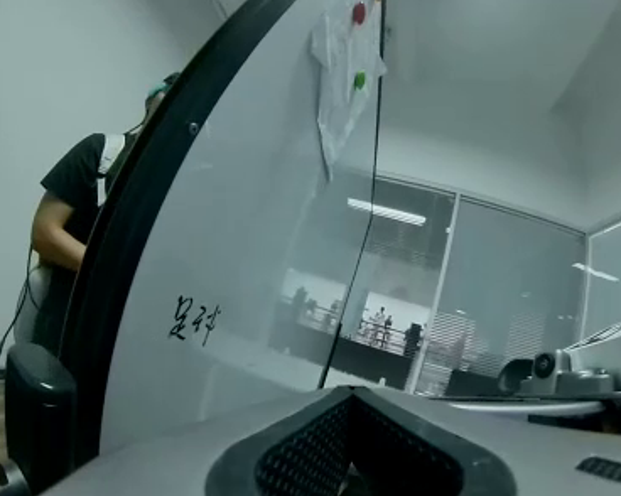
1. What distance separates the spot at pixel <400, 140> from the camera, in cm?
Close to 208.6 cm.
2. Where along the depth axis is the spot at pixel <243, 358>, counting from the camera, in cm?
Roughly 23.6 cm.
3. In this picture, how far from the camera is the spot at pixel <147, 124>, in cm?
Maybe 10.0 cm.
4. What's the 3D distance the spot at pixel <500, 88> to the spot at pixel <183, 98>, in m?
roughly 3.019 m
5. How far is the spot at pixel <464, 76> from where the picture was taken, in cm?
It's about 196.9 cm away.
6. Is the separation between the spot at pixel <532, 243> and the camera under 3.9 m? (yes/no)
Yes.
